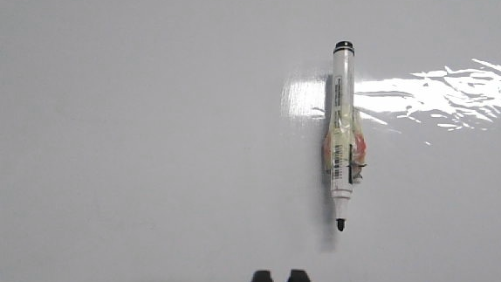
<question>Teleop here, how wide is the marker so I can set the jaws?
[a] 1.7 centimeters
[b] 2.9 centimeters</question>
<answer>a</answer>
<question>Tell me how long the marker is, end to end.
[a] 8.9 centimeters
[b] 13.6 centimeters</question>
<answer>b</answer>
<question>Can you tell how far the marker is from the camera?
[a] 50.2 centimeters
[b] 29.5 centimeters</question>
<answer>b</answer>
